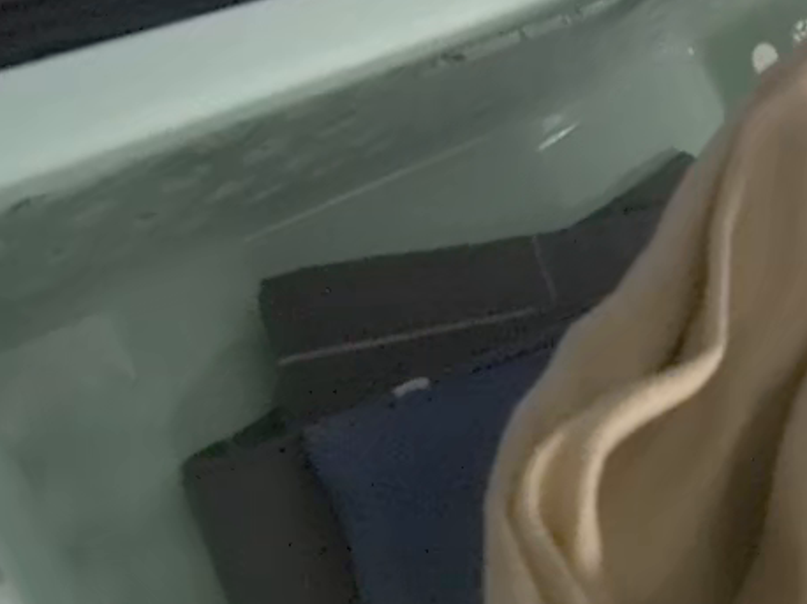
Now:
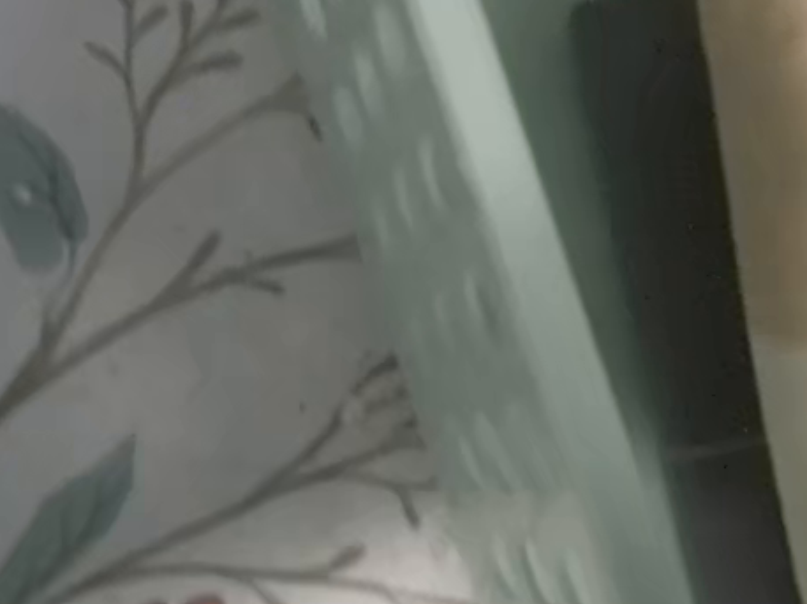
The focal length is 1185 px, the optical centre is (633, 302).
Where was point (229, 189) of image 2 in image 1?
out of view
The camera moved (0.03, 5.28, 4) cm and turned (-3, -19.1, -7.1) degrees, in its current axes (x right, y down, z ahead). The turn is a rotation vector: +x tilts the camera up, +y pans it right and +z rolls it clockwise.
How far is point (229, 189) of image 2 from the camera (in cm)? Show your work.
In image 1: out of view, so can't triangulate
Depth ≈ 17.0 cm
